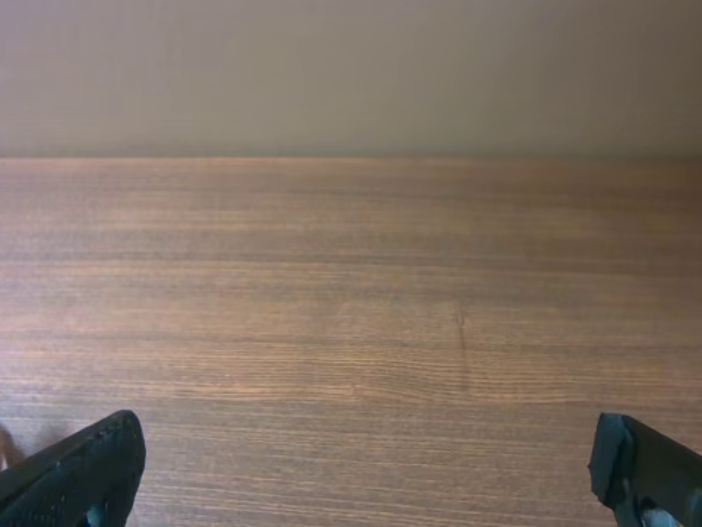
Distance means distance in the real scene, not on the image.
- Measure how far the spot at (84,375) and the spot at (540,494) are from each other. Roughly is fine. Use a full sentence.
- The spot at (84,375) and the spot at (540,494) are 30 cm apart.
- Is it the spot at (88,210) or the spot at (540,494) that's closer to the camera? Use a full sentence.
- The spot at (88,210) and the spot at (540,494) differ in depth, and the closer of them is the spot at (540,494).
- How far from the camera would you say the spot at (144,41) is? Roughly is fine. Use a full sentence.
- The camera sees the spot at (144,41) at a depth of 56 cm.
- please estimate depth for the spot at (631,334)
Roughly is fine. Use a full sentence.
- From the viewpoint of this photo, the spot at (631,334) is 34 cm away.
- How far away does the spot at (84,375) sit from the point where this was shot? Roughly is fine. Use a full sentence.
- Along the camera's viewing axis, the spot at (84,375) is 33 cm out.
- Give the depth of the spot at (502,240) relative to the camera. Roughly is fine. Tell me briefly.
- The depth of the spot at (502,240) is 45 cm.
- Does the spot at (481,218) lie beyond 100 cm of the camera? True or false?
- False
